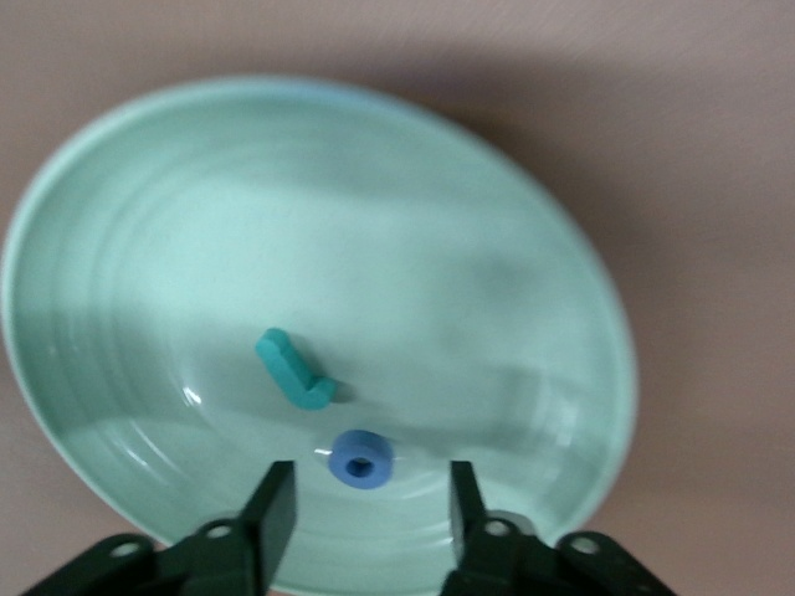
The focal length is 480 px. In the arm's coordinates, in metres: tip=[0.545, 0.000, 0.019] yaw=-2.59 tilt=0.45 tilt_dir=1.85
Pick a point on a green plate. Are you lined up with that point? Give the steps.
Green plate: pixel (225, 210)
Spot straight below the gripper: (378, 450)
Offset right in the picture ≈ -0.044 m
Offset up in the picture ≈ 0.088 m
Picture right, in the arm's axes = (cos(yaw), sin(yaw)) = (cos(-2.59), sin(-2.59)) = (-0.852, -0.524)
Picture up, in the arm's axes = (-sin(yaw), cos(yaw)) = (0.524, -0.852)
Move = offset right * picture right + offset up * picture up = -0.044 * (-0.852, -0.524) + 0.088 * (0.524, -0.852) = (0.084, -0.052) m
Target = tip + move = (0.545, 0.000) + (0.084, -0.052) = (0.629, -0.052) m
Length of the move = sqrt(0.084^2 + (-0.052)^2) = 0.099 m
Lined up (within 0.02 m)? 0.099 >= 0.02, so no
